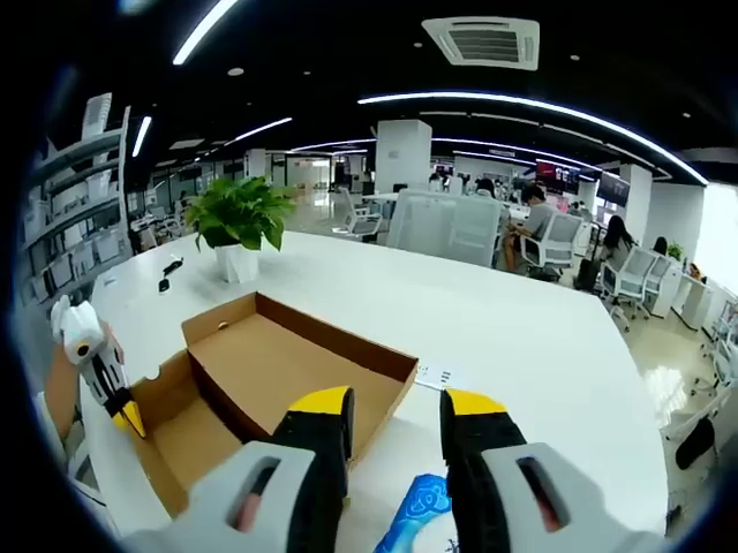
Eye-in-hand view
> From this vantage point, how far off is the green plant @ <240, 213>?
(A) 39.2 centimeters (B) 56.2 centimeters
B
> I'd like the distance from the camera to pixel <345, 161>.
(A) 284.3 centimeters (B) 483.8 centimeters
B
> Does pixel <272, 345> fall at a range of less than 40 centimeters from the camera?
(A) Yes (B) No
A
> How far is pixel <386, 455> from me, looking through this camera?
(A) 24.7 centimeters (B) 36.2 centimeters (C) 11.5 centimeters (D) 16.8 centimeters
A
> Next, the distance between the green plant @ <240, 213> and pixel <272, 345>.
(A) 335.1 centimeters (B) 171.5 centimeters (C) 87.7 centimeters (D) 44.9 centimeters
D
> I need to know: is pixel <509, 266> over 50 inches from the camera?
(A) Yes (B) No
A
